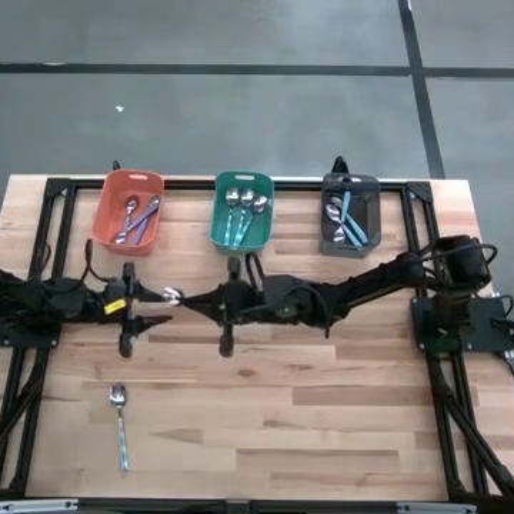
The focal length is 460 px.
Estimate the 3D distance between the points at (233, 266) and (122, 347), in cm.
25.2
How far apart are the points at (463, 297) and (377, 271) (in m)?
0.188
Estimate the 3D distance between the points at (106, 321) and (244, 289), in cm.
28.6
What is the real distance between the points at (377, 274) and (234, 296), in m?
0.235
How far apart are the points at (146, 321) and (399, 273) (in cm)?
46.4
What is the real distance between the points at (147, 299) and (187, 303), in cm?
10.4
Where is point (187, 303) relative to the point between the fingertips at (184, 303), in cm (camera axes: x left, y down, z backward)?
-0.6, -0.1, 0.7
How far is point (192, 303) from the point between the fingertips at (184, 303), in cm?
1.7
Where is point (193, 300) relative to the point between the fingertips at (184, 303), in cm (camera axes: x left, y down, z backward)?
-1.7, -0.6, 0.8
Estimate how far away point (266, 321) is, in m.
0.825
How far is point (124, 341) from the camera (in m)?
0.835
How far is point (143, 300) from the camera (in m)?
0.921
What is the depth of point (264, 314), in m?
0.814
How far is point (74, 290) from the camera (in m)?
0.793
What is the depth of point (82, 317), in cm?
86.1
